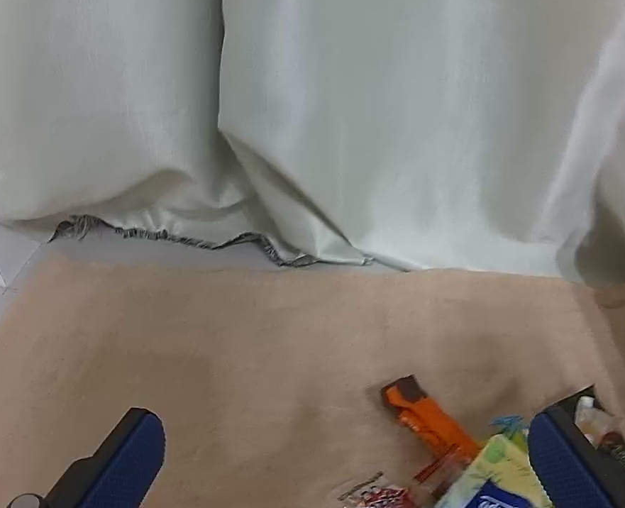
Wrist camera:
Seen from the camera, pixel column 84, row 429 lies at a depth of 10.4 in.
Pixel column 395, row 292 lies at roughly 14.9 in from the camera.
Of pixel column 592, row 26 and pixel column 567, row 456, the more remote from the camera is pixel column 592, row 26.
The estimated depth of pixel column 503, row 189 from the camera is 14.6 in.
